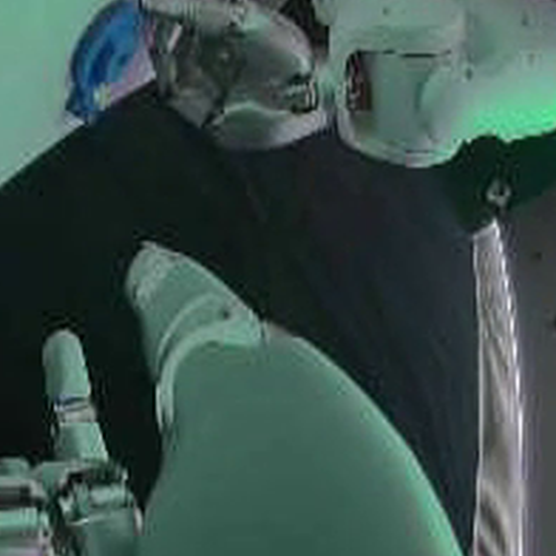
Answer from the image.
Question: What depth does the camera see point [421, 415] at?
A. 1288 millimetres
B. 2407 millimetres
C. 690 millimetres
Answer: A

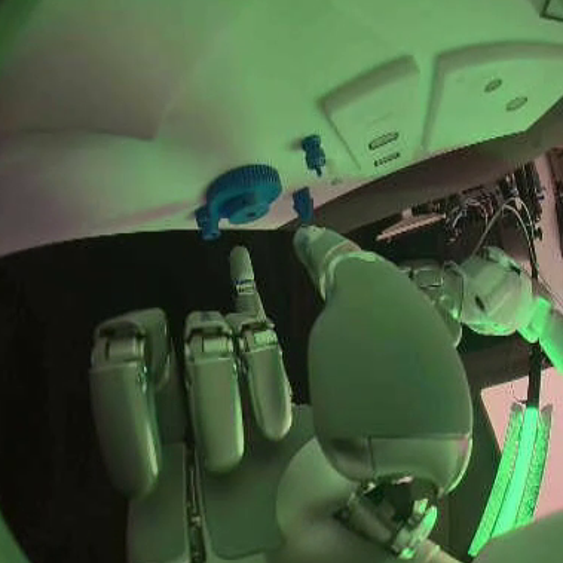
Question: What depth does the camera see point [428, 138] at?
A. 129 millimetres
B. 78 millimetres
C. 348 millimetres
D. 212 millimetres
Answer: A

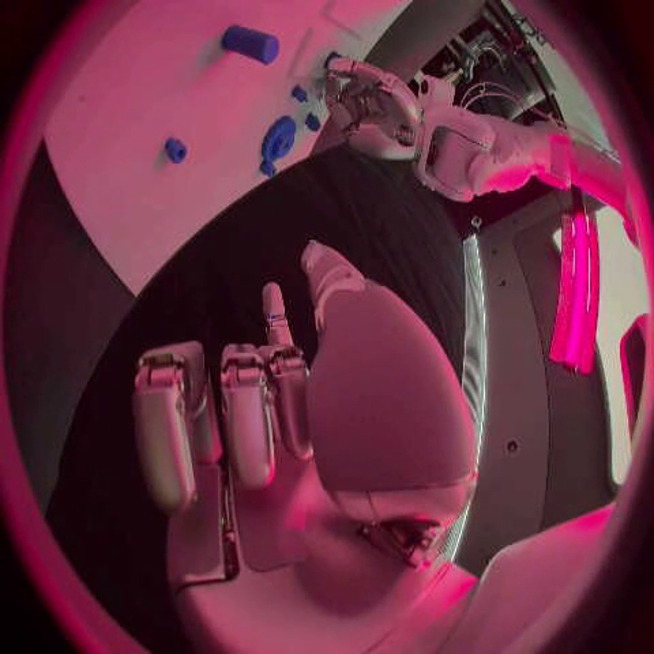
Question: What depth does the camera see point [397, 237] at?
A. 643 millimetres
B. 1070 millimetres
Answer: B

